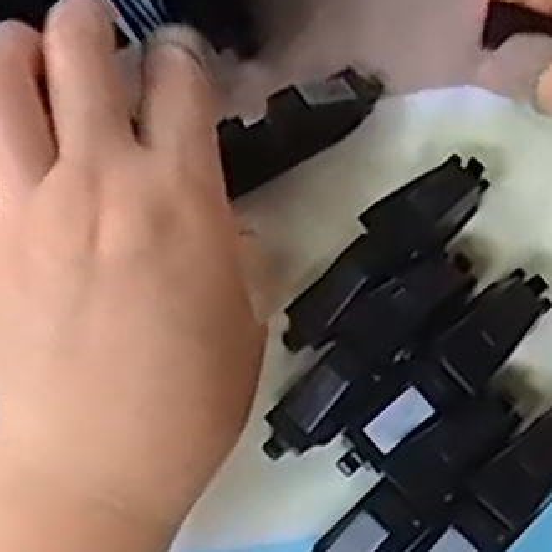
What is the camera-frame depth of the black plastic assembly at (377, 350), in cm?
31.0
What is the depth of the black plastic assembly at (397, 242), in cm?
32.0
